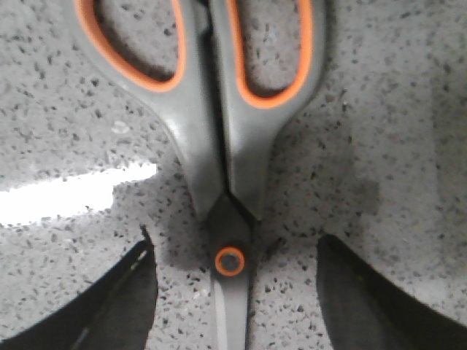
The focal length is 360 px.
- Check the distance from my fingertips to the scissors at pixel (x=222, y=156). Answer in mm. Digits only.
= 36
